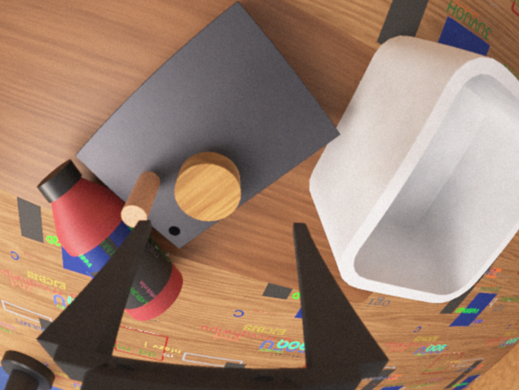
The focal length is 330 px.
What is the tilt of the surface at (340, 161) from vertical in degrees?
0°

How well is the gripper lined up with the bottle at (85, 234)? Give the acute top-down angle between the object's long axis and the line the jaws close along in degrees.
64°

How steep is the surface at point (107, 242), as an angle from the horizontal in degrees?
38°

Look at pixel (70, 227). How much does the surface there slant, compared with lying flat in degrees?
31°

